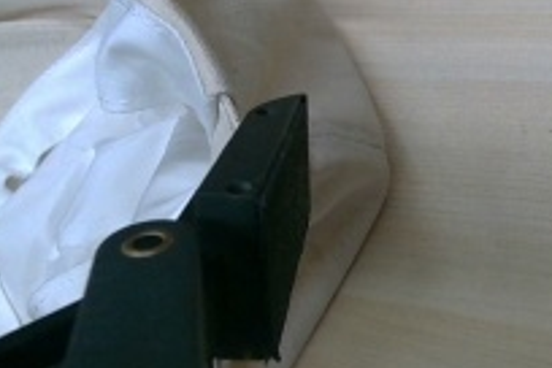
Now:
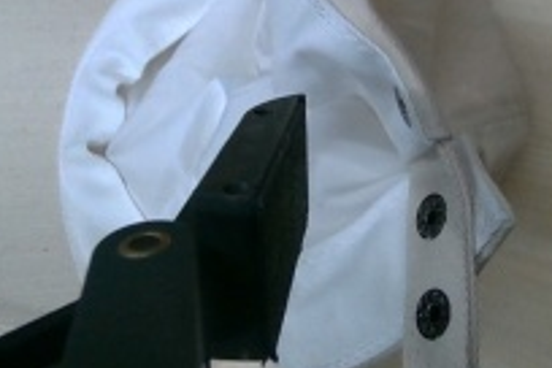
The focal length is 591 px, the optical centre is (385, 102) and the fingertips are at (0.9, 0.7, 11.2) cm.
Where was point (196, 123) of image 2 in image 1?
[65, 192]
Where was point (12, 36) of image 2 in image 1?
out of view
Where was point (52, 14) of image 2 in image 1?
out of view
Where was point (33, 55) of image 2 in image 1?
out of view
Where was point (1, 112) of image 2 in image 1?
out of view
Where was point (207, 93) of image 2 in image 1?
[79, 162]
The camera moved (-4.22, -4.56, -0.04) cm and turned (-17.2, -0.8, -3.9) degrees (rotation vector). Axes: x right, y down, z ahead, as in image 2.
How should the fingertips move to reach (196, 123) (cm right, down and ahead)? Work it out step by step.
Same point in image 1: (65, 192)
Lens distortion: small
With the camera's turn undone = (65, 192) rotated by (17.2, 0.8, 3.9) degrees = (75, -8)
Shift in y = -8 - 123 = -131 px
Pixels from centre = -8 - 102 = -110 px
Depth = (focal length * move down - pixels from centre * move ahead) / shift = (591 * (-4.56) - (-110) * (-0.04)) / (-131) = (-2694.96 - 4.4) / (-131) = -2699.36 / (-131) = 20.6 cm
Right of the camera = (x - centre x) * depth / focal length = (196 - 385) * 20.6 / 591 = -6.6 cm
Down from the camera = (y - centre y) * depth / focal length = (123 - 102) * 20.6 / 591 = 0.7 cm
Offset = (right, down, depth) - fingertips = (-6.6, 0.7, 20.6) - (0.9, 0.7, 11.2) = (-7.5, 0.0, 9.4) cm
If I closed now, would that point be between the fingertips? no
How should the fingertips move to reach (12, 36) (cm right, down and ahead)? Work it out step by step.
Same point in image 1: out of view, so can't triangulate
Estimated depth: about 24.8 cm
Right of the camera: about -15.9 cm
Down from the camera: about -2.8 cm
Offset = (right, down, depth) - fingertips = (-15.9, -2.8, 24.8) - (0.9, 0.7, 11.2) = (-16.8, -3.5, 13.6) cm
If I closed now, would that point be between the fingertips? no
